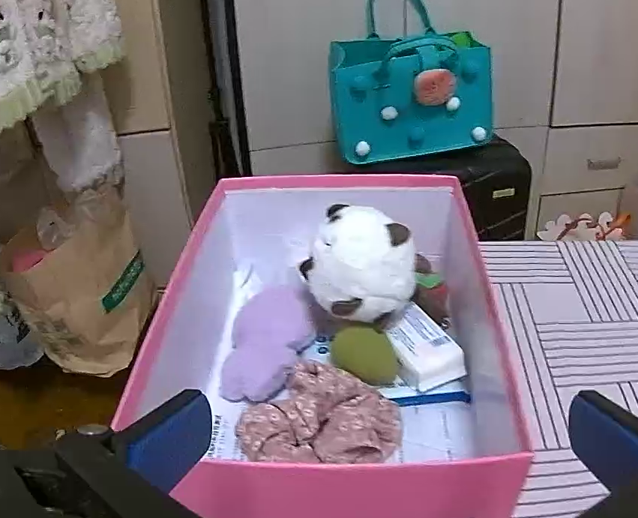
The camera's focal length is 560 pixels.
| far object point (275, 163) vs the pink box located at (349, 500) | point (275, 163) |
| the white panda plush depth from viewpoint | 0.365 meters |
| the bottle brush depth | not in this picture |
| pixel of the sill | not found |
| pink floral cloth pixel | (319, 425) |
